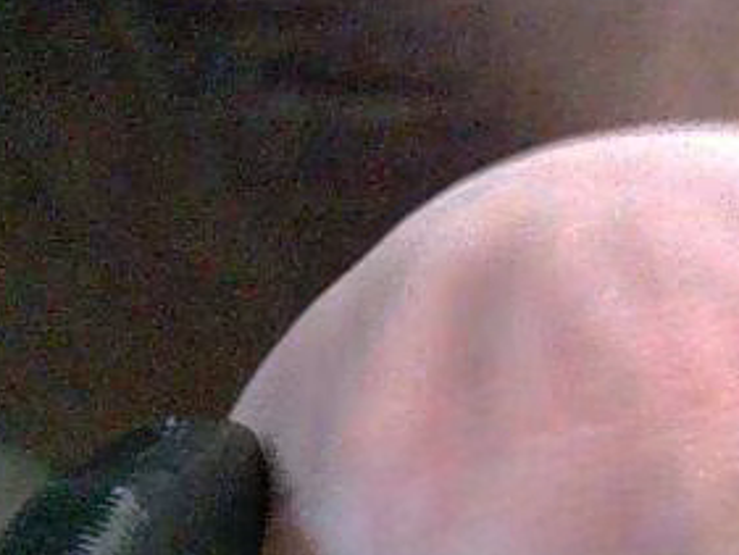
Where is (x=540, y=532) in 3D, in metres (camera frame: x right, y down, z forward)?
(0.014, 0.022, 0.088)

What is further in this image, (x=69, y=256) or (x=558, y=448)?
(x=69, y=256)

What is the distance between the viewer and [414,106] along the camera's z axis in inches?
9.83

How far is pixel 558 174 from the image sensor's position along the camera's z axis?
0.339 ft

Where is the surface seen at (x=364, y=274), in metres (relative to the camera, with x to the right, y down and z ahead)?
(0.000, 0.000, 0.106)

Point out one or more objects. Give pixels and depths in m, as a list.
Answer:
- pink cloth [643,548]: 0.086 m

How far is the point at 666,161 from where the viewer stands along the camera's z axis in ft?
0.33

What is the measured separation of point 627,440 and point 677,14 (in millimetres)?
220

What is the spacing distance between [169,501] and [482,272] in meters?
0.04

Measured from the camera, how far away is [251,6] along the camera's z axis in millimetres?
242

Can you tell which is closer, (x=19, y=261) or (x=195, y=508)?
(x=195, y=508)

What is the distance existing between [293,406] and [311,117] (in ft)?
0.52

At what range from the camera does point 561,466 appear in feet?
0.29

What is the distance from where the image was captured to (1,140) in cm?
38.1

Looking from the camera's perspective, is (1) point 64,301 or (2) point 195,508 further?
(1) point 64,301

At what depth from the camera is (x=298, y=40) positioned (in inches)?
9.61

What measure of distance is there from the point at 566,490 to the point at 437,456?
0.01 meters

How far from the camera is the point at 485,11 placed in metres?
0.25
